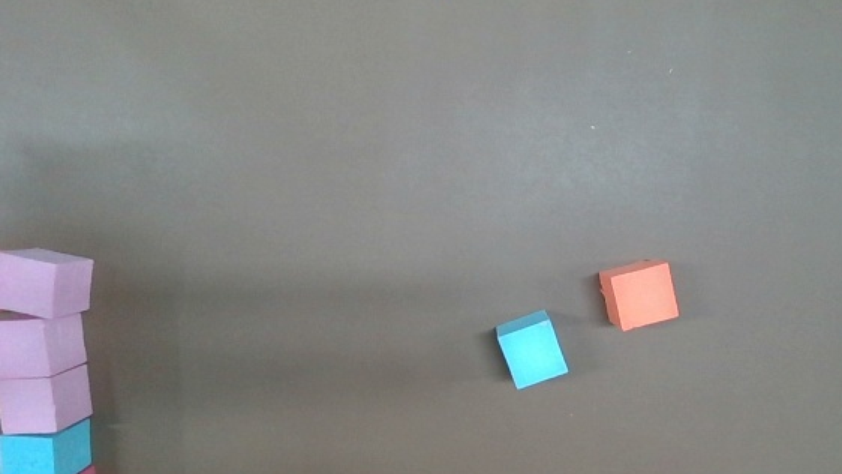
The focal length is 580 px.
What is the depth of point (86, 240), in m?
0.650
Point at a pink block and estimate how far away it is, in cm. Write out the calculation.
Pixel: (38, 348)
Edges: (43, 320), (43, 375)
Apparent span = 375 - 320 = 55 px
Real span ≈ 6.0 cm
Distance from the camera = focal length * real span / apparent span = 580 * 6.0 / 55 = 63.3 cm
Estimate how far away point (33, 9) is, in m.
0.609
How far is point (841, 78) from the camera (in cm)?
61.9
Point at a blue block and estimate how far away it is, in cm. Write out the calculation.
Pixel: (531, 348)
Edges: (520, 318), (542, 380)
Apparent span = sqrt((542 - 520)^2 + (380 - 318)^2) = 66 px
Real span ≈ 7.1 cm
Distance from the camera = focal length * real span / apparent span = 580 * 7.1 / 66 = 62.4 cm
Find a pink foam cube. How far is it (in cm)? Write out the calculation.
Pixel: (41, 405)
Edges: (40, 378), (50, 432)
Apparent span = sqrt((50 - 40)^2 + (432 - 378)^2) = 55 px
Real span ≈ 5.9 cm
Distance from the camera = focal length * real span / apparent span = 580 * 5.9 / 55 = 62.2 cm
